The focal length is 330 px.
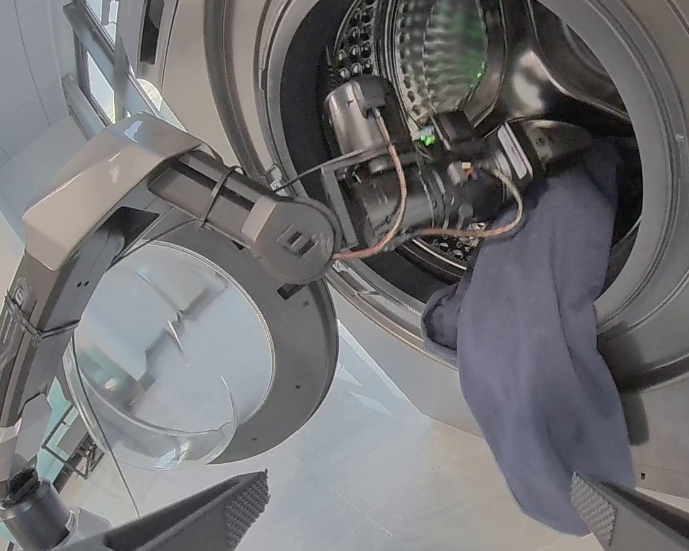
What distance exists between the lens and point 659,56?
0.257 feet

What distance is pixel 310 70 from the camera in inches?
9.63

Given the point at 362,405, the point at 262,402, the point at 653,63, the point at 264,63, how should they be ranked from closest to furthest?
the point at 653,63 < the point at 264,63 < the point at 262,402 < the point at 362,405

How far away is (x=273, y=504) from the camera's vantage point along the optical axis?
708 mm

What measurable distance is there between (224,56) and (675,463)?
0.598 m

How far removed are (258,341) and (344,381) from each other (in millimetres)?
614

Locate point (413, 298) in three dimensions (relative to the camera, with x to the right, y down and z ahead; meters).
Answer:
(0.075, 0.024, 0.351)

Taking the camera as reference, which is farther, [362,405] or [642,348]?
[362,405]

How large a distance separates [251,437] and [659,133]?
0.533m

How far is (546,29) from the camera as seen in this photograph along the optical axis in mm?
280

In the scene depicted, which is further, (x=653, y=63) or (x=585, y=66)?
(x=585, y=66)

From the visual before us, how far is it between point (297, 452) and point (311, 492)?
0.515 ft

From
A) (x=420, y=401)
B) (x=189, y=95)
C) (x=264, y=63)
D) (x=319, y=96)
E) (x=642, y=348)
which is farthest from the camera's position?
(x=420, y=401)

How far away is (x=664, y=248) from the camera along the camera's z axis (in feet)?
0.394

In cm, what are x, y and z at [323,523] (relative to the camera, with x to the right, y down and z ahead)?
(-6.6, 51.4, 57.5)

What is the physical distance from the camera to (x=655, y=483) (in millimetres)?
232

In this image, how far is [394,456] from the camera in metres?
0.610

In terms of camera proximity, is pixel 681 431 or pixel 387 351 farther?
pixel 387 351

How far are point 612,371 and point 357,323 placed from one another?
0.334m

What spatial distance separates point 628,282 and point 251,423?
0.464m

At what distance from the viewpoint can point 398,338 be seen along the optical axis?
1.383ft

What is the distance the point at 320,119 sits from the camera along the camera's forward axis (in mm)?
300

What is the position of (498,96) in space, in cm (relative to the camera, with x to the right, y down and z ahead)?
(19.4, -24.7, 37.9)
